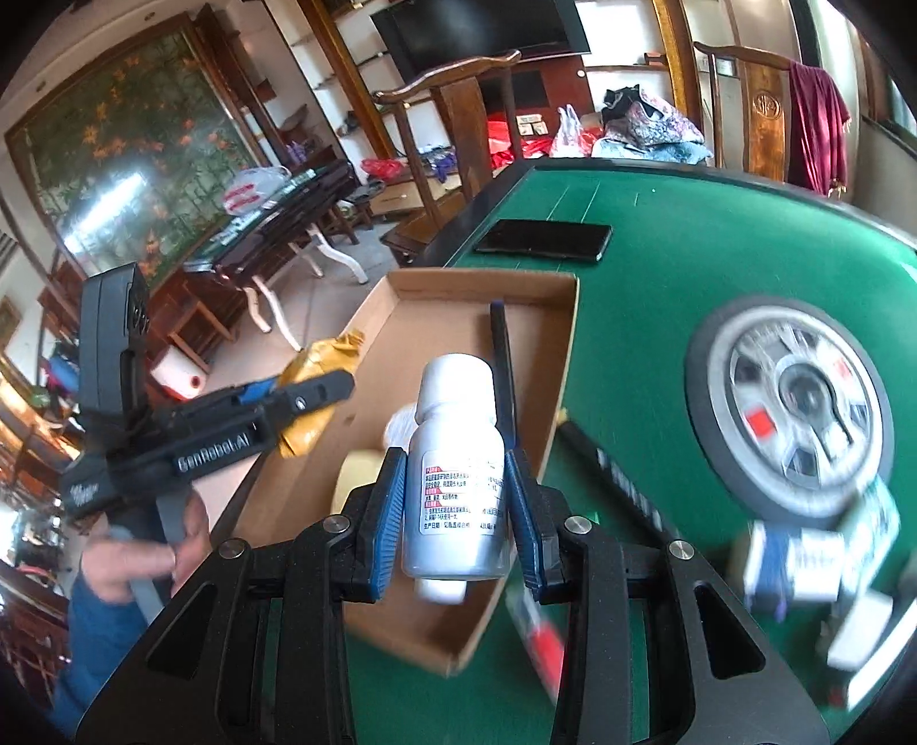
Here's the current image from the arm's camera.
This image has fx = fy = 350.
> Towing the white pill bottle at column 456, row 470 and the black phone away from the lens together, is the white pill bottle at column 456, row 470 the trailing one?
Yes
> With fake shallow focus locked on the nearest part of the scene, which of the black phone or the white pill bottle at column 456, row 470 would look crisper?
The white pill bottle
